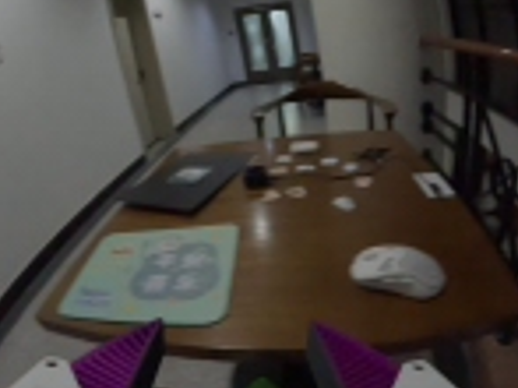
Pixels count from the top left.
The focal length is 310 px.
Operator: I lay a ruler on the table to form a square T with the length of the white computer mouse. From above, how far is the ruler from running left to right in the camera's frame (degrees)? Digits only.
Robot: 58
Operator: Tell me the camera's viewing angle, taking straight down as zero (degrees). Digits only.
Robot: 62
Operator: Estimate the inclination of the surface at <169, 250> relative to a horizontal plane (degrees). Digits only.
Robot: 2
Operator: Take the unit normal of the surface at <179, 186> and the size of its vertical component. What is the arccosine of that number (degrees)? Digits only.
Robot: 0
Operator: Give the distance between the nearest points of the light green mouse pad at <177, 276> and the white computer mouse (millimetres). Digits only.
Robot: 153
